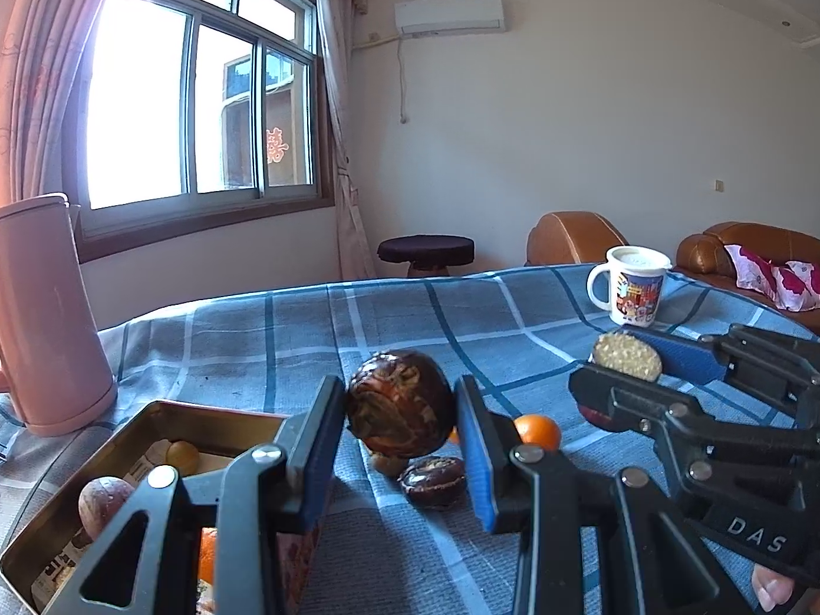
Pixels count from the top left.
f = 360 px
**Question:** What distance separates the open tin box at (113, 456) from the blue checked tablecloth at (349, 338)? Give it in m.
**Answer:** 0.281

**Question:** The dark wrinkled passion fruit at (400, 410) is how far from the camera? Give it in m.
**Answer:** 0.108

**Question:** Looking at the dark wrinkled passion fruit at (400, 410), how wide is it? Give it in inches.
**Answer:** 1.4

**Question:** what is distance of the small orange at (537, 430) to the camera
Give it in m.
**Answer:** 0.217

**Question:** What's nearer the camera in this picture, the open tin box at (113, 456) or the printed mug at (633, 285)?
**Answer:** open tin box

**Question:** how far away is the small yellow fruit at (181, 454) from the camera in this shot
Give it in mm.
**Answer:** 205

